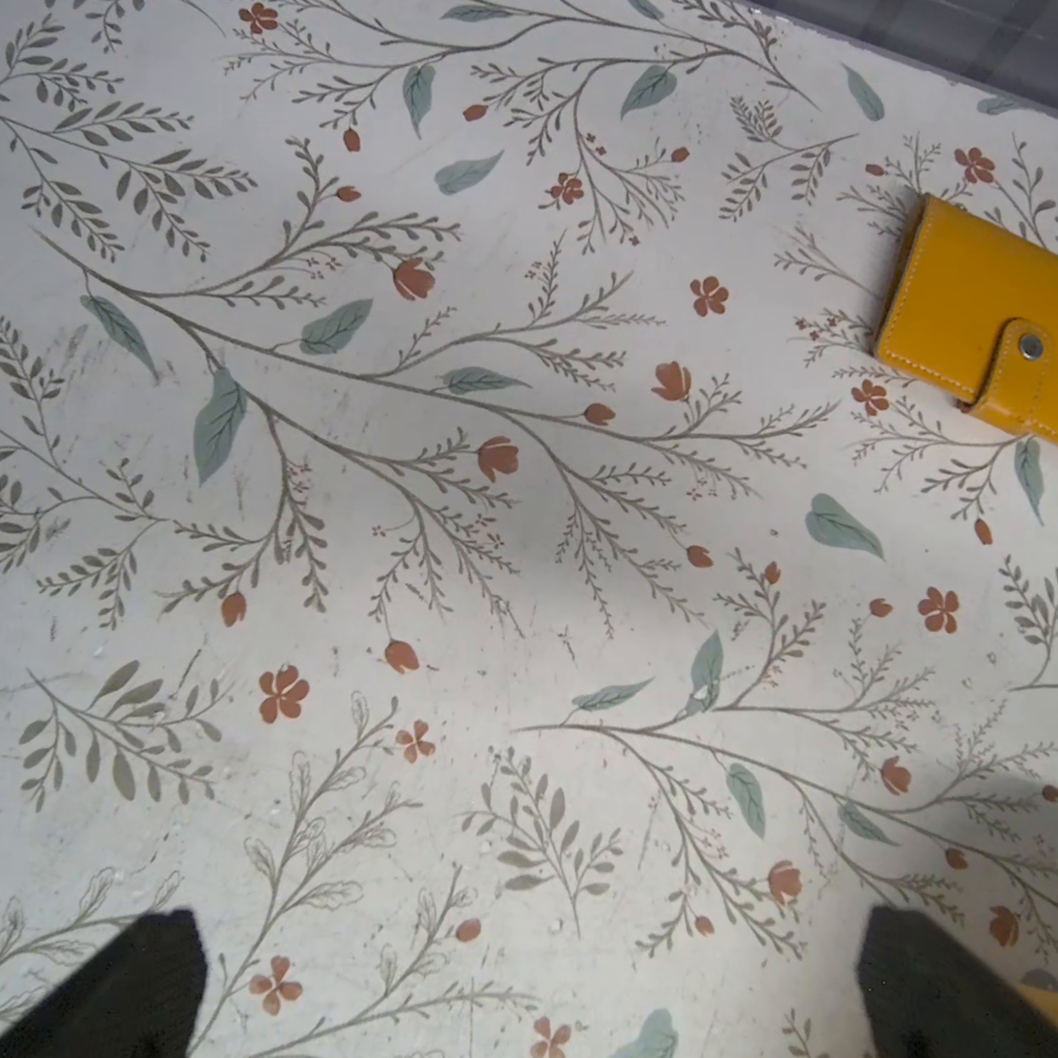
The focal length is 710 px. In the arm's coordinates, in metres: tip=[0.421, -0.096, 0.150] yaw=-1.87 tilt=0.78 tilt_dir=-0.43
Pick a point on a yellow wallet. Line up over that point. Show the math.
Yellow wallet: at (1021, 331)
Spot straight below the gripper: (465, 853)
Offset right in the picture ≈ 0.209 m
Offset up in the picture ≈ 0.175 m
Picture right, in the arm's axes = (cos(yaw), sin(yaw)) = (cos(-1.87), sin(-1.87)) = (-0.295, -0.956)
Picture up, in the arm's axes = (-sin(yaw), cos(yaw)) = (0.956, -0.295)
Move = offset right × picture right + offset up × picture up = 0.209 × (-0.295, -0.956) + 0.175 × (0.956, -0.295) = (0.106, -0.251) m
Goal = tip + move = (0.421, -0.096) + (0.106, -0.251) = (0.527, -0.347) m
Length of the move = √(0.106² + (-0.251)²) = 0.272 m
Lined up before moving (within 0.02 m)? 0.272 ≥ 0.02, so no
